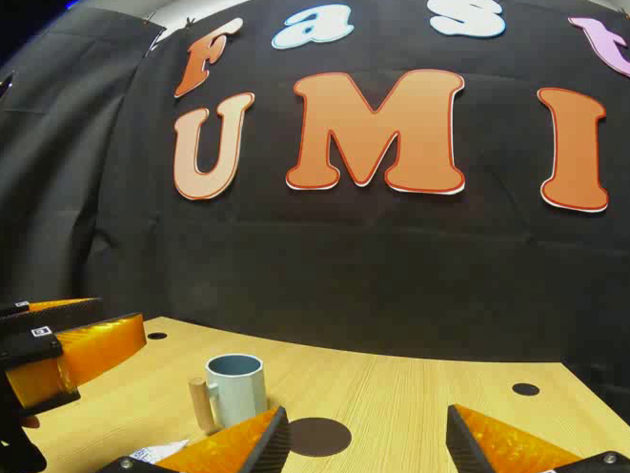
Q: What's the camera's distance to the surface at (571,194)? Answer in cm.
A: About 41.4 centimetres.
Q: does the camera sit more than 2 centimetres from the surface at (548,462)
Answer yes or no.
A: Yes.
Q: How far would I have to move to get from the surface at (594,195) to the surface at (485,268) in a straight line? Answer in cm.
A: About 28.9 centimetres.
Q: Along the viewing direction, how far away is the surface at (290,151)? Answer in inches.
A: About 26.0 inches.
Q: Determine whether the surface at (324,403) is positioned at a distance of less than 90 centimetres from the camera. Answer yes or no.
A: Yes.
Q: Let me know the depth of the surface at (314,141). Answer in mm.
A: About 630 millimetres.
